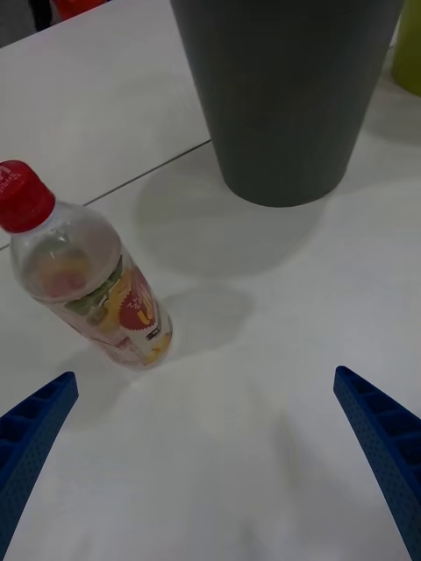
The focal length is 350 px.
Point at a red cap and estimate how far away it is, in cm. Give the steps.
Pixel: (22, 199)
Endpoints: (27, 166), (27, 230)
Apparent span = 230 − 166 = 64 px
True span ≈ 3.2 cm
Depth = focal length × true span ÷ apparent span = 350 × 3.2 ÷ 64 = 17.5 cm
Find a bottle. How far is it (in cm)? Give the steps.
Pixel: (81, 267)
Endpoints: (46, 305), (109, 225)
Apparent span = √((109 − 46)² + (305 − 225)²) = 102 px
True span ≈ 6.3 cm
Depth = focal length × true span ÷ apparent span = 350 × 6.3 ÷ 102 = 21.6 cm
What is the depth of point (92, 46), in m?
0.678
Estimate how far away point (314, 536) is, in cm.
24.2
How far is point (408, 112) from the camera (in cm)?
44.5
